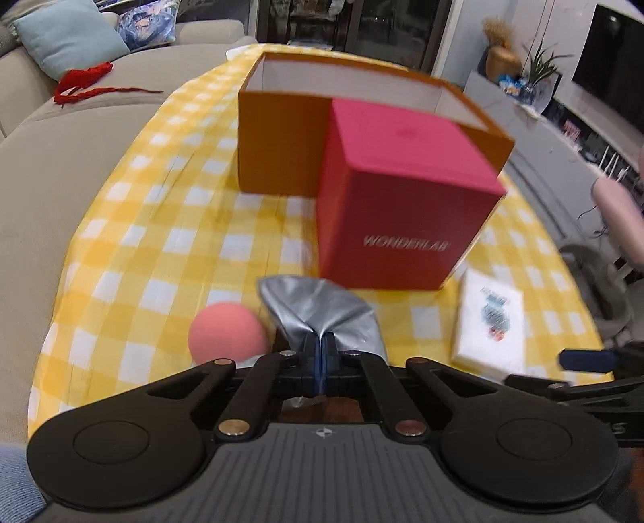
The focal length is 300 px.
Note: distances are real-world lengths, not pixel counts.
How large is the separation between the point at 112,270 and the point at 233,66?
2.105ft

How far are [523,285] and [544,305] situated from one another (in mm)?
36

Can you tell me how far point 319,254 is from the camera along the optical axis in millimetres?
258

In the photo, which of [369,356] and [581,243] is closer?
[369,356]

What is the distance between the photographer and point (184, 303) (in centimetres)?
21.7

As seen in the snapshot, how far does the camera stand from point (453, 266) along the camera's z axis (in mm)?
233

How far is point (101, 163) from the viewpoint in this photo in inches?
12.85

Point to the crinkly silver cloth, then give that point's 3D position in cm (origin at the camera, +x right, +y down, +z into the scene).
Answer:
[322,310], at (-0.1, 2.1, 15.2)

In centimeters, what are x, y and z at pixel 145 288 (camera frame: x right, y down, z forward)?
(-14.7, 1.5, 21.6)

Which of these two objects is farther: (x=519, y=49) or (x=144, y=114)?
(x=519, y=49)

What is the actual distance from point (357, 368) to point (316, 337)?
1.51 inches

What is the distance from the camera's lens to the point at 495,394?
67 millimetres

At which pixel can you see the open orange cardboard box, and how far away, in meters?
(282, 153), 0.267 meters

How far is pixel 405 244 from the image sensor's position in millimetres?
209

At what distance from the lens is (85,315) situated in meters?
0.187

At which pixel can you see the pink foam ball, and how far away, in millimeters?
(228,332), 164 millimeters

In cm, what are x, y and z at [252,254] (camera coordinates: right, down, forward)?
(-6.2, -1.3, 25.6)

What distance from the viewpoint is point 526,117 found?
1.459 m

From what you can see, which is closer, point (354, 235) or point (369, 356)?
point (369, 356)
